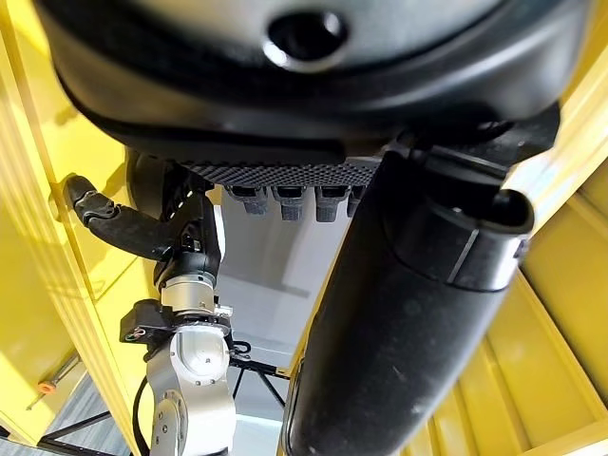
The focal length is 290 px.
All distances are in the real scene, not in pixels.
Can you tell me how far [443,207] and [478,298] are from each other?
2.3 cm

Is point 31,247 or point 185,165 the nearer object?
point 185,165

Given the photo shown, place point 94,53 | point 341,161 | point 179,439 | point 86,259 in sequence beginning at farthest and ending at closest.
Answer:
point 86,259
point 179,439
point 341,161
point 94,53

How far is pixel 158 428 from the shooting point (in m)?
0.25

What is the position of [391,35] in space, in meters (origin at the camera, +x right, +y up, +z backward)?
(0.011, 0.029, -0.041)

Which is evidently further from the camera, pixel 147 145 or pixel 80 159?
pixel 80 159

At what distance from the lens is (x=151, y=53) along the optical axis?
46 mm

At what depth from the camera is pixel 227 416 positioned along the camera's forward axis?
0.25 m

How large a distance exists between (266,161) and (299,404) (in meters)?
0.08

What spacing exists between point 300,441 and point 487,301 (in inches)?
3.29

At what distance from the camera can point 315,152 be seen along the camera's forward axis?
63 millimetres

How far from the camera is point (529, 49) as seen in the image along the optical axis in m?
0.04

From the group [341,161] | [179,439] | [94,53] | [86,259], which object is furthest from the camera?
[86,259]

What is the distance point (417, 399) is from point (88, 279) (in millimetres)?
410

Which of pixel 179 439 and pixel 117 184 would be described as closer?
pixel 179 439

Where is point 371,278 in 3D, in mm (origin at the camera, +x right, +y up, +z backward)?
(13, -9, -66)

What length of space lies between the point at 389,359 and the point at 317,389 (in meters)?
0.03

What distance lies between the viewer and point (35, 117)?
0.763 ft

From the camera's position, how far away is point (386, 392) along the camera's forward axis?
0.08 m

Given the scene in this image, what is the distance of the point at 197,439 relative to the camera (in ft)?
0.78

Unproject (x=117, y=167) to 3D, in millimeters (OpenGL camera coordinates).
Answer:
(-233, 84, -337)

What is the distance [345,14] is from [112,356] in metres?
0.57

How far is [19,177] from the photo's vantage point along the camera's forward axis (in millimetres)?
259
